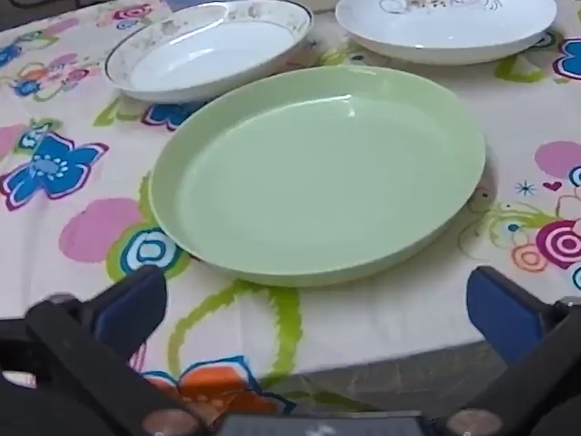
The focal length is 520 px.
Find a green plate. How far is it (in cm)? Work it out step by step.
Location: (310, 177)
Opposite edges: (151, 202), (485, 151)
Size in the image = sqrt((485 - 151)^2 + (202 - 151)^2) = 338 px
Physical size: about 17.4 cm
Distance = focal length * physical size / size in the image = 520 * 17.4 / 338 = 26.8 cm
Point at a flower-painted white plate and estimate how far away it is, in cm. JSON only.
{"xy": [419, 17], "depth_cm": 45.0}
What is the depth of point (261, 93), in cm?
34.2
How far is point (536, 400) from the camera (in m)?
0.065
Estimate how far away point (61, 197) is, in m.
0.300
